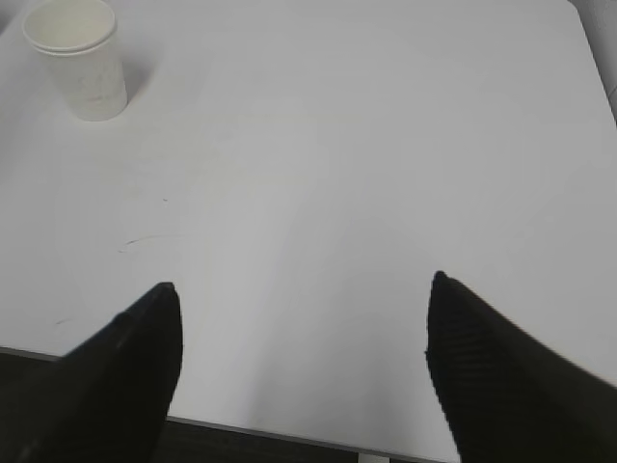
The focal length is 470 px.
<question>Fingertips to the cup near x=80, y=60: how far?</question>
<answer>354 millimeters</answer>
